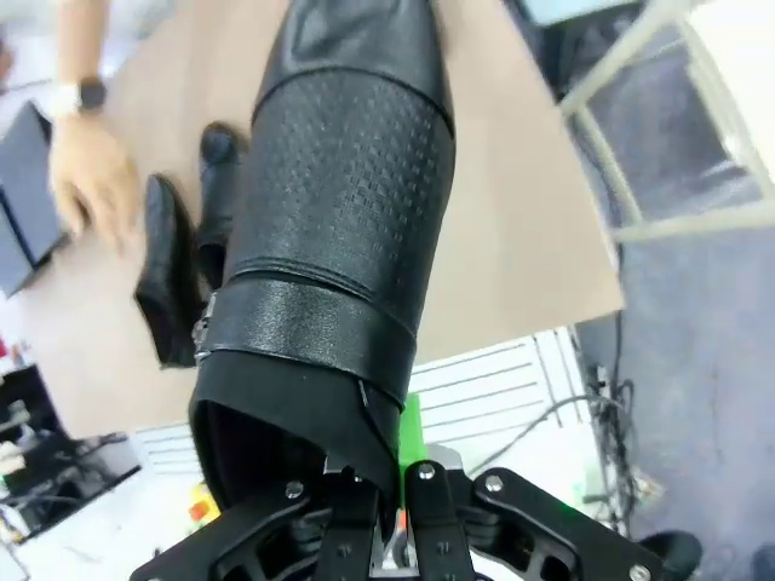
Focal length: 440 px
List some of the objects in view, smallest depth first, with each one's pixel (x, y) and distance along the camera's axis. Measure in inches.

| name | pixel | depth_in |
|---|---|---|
| black leather shoe | [220, 148] | 19.2 |
| black leather shoe | [166, 293] | 19.7 |
| beige metal frame | [630, 51] | 26.1 |

